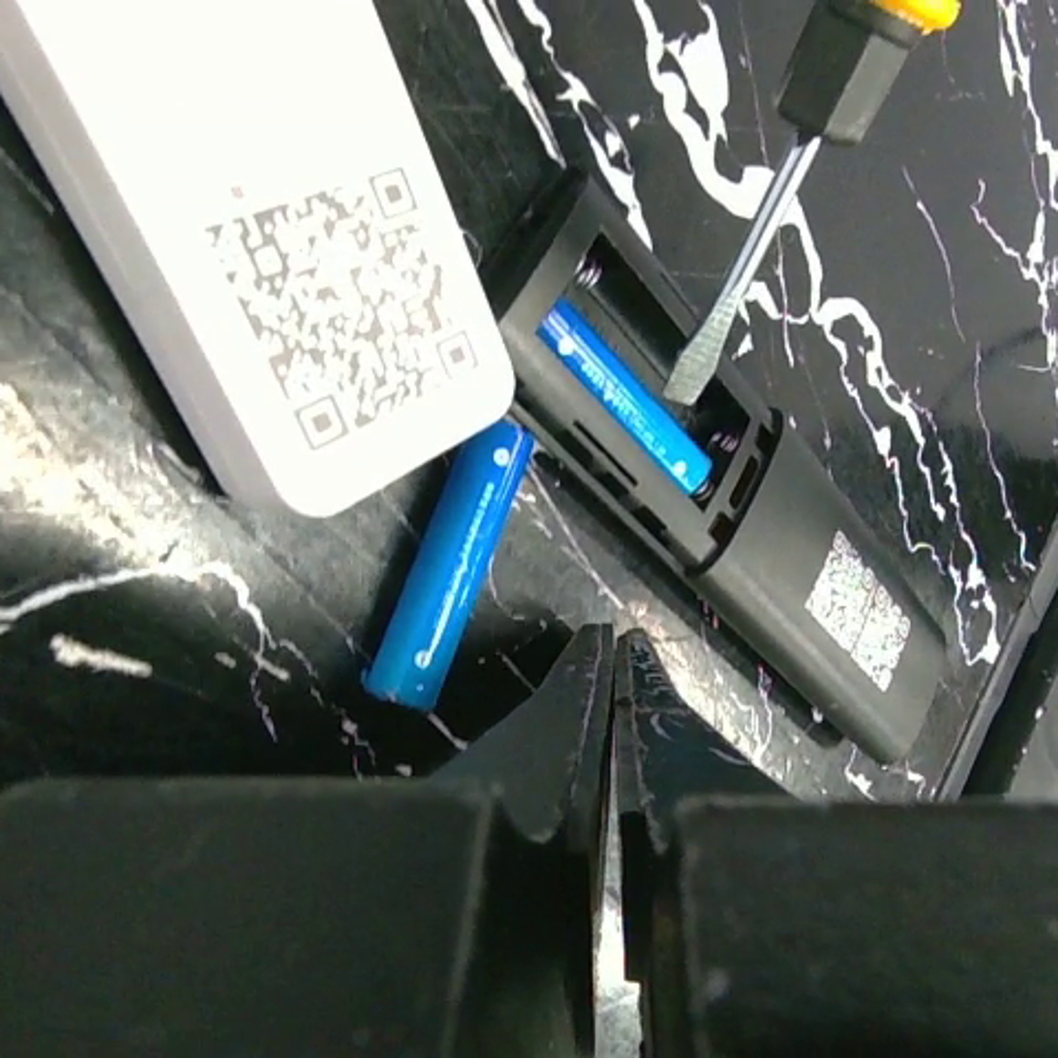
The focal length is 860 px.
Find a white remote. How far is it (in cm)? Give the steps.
Position in the image: (232, 153)
Endpoints: (107, 278), (410, 107)
Apparent size = √((410 − 107)² + (278 − 107)²) = 348 px
Physical size ≈ 3.8 cm
Depth = focal length × physical size ÷ apparent size = 860 × 3.8 ÷ 348 = 9.4 cm
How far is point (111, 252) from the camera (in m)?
0.086
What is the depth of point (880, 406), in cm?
21.5
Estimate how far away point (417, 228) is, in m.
0.100
